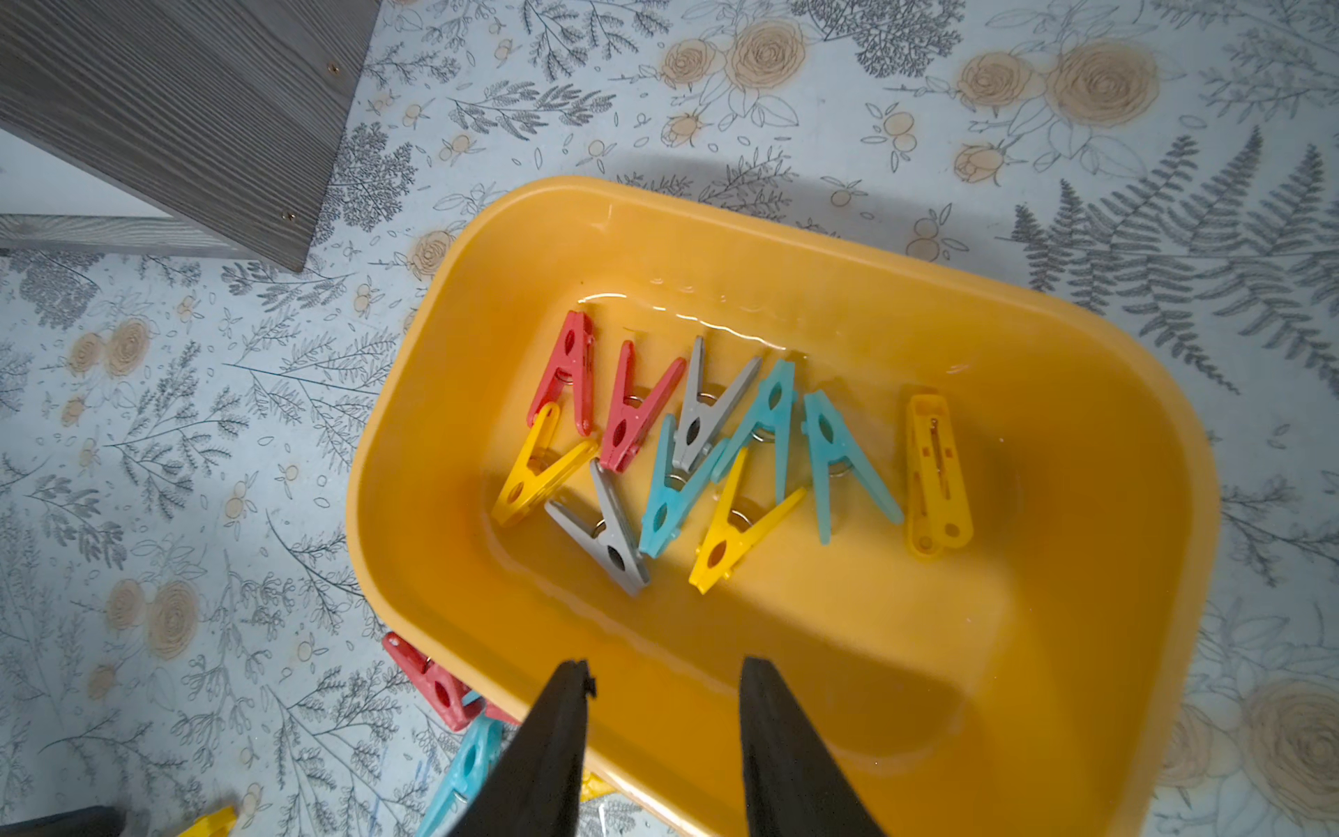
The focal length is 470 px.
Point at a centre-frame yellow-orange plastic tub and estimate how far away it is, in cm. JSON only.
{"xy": [983, 672], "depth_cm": 16.6}
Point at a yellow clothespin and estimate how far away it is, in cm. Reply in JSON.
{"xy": [527, 486], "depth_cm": 21.4}
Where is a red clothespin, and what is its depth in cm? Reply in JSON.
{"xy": [574, 350], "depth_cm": 22.2}
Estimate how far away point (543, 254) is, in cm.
20.5
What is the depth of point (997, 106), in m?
0.21
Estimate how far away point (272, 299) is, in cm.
29.7
